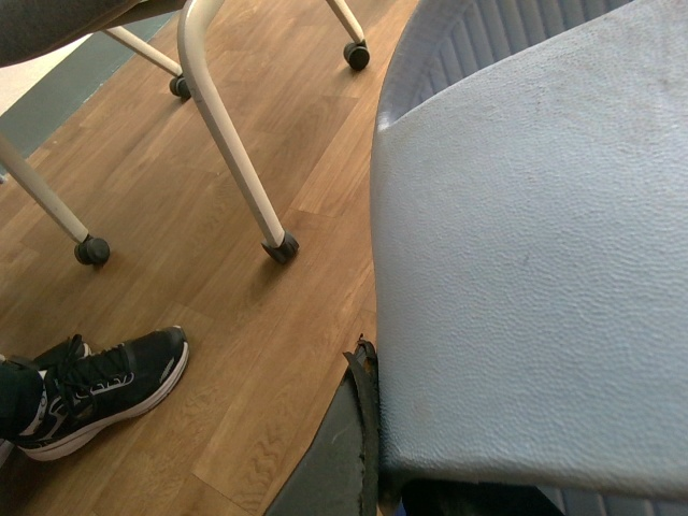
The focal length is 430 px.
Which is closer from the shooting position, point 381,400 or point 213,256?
point 381,400

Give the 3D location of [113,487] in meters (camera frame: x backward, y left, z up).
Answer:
(-0.585, 0.317, -0.307)

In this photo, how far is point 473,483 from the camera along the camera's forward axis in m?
0.056

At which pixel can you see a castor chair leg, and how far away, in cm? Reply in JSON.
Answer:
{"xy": [231, 139], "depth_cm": 53.4}

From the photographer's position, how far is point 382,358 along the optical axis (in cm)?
7.8

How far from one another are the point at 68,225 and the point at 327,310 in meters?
0.518

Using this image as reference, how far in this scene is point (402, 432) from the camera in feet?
0.218

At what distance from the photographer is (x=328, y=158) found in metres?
0.776

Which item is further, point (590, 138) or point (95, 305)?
point (95, 305)

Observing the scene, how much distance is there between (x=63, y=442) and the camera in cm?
58.2

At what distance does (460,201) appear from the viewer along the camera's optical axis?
69mm

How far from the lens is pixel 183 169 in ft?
3.068

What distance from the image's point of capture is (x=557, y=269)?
59 mm

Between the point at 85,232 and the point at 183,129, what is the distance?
0.368 metres

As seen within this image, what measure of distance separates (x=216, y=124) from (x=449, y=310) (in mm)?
515

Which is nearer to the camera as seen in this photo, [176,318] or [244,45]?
[176,318]

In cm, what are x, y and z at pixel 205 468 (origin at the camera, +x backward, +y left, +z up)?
(-55.8, 18.0, -26.7)

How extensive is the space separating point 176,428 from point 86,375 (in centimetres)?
14.1
